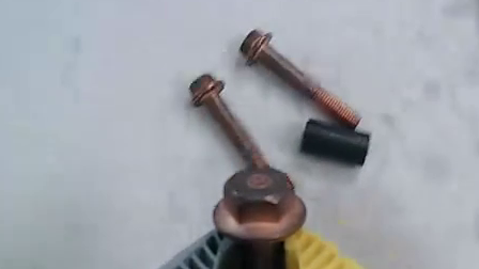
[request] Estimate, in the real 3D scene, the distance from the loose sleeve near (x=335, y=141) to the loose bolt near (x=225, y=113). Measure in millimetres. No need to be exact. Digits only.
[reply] 60
